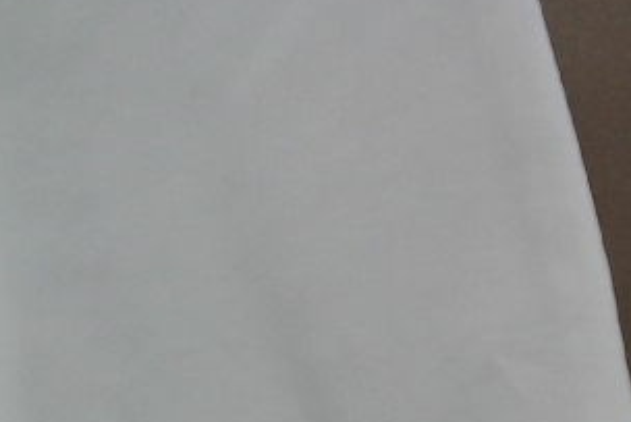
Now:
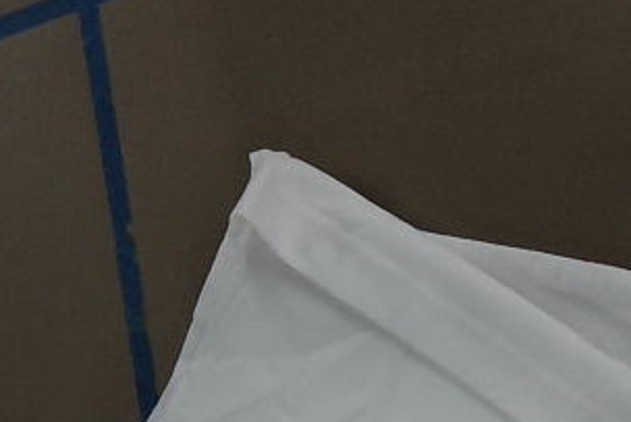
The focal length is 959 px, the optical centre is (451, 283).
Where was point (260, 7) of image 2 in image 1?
out of view
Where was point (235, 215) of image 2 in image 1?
out of view
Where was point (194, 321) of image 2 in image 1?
out of view
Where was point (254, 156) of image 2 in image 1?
out of view
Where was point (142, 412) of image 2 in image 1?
out of view
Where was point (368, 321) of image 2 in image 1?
out of view
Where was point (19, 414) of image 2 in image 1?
out of view
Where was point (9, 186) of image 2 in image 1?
out of view
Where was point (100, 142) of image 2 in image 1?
out of view
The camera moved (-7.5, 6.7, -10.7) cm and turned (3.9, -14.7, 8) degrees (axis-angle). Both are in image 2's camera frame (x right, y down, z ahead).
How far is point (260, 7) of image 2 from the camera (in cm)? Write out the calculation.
Match in image 1: out of view, so can't triangulate
Estimated depth ≈ 38.0 cm
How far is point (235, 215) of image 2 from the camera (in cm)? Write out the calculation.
Match in image 1: out of view, so can't triangulate
Estimated depth ≈ 37.3 cm
